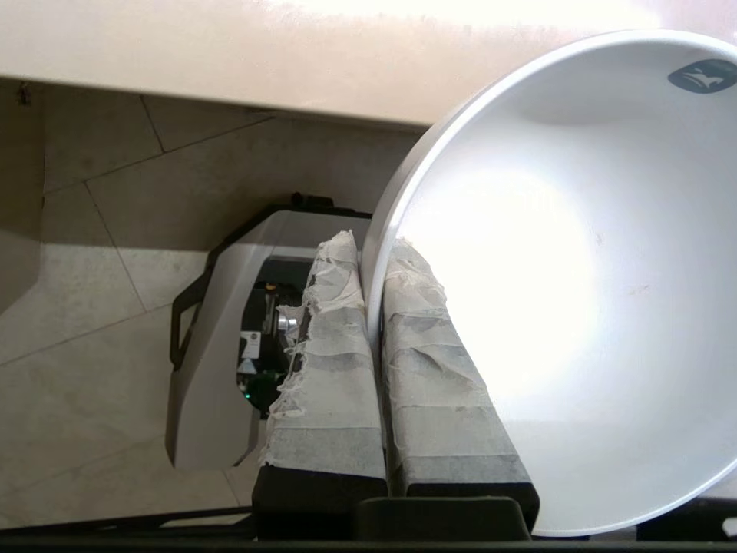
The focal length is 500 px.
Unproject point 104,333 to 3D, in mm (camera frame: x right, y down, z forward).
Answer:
(-644, 139, 1165)

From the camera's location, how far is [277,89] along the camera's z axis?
0.840 ft

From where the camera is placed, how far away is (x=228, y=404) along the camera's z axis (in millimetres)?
1021

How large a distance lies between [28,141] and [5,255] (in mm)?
229

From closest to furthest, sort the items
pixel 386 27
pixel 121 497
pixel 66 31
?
pixel 66 31, pixel 386 27, pixel 121 497

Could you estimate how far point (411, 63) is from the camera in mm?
273

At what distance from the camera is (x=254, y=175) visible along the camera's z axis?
116.5 centimetres

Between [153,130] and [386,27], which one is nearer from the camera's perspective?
[386,27]

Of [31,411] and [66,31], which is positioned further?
[31,411]

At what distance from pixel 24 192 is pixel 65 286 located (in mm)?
274

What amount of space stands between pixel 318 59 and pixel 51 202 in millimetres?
1045

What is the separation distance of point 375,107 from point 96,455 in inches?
52.50

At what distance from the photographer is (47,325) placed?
112.4 centimetres

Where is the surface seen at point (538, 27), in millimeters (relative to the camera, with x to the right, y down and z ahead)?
(95, -140, 290)

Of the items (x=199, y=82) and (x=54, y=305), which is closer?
(x=199, y=82)

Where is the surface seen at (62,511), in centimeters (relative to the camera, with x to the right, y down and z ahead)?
(-82.4, 63.3, 126.2)

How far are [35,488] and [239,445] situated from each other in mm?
648

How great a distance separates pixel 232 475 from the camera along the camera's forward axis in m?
1.360

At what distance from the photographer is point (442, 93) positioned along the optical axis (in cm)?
28.3

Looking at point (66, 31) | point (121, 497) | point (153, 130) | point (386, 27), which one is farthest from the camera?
point (121, 497)

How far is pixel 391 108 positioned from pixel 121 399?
47.75 inches

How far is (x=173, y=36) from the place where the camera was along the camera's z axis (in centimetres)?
23.6

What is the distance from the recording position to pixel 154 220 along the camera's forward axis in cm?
112.7
